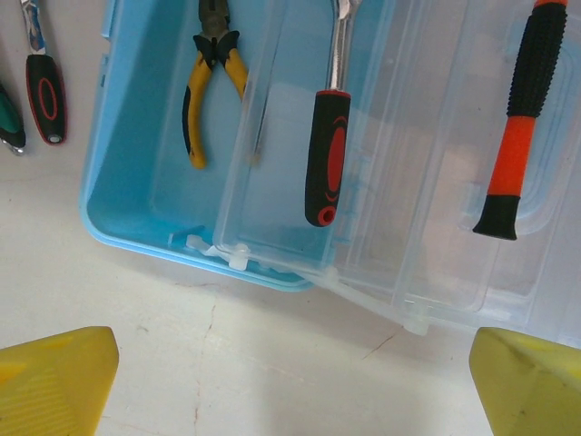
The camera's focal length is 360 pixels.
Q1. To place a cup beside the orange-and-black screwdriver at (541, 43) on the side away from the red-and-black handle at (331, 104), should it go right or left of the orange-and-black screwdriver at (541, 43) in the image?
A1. right

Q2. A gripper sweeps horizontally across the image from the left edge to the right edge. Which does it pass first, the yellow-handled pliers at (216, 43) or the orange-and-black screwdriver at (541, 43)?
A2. the yellow-handled pliers

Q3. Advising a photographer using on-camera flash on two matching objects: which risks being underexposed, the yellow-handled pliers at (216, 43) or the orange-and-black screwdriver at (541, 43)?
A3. the yellow-handled pliers

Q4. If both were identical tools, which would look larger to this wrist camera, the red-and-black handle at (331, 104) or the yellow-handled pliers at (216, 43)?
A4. the red-and-black handle

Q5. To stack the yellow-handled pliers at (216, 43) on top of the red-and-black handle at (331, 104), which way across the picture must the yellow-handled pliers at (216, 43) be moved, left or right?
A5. right

